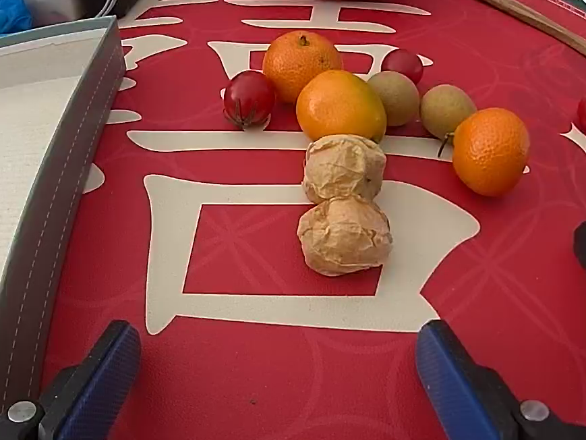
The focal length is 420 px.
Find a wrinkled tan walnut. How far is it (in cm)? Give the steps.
Location: (345, 235)
Opposite edges: (301, 245), (388, 224)
Apparent span = sqrt((388 - 301)**2 + (245 - 224)**2) = 89 px
Real span ~ 2.8 cm
Depth = focal length * real span / apparent span = 420 * 2.8 / 89 = 13.2 cm
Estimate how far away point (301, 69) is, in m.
0.171
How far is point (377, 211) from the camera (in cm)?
13.1
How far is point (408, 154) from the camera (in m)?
0.172
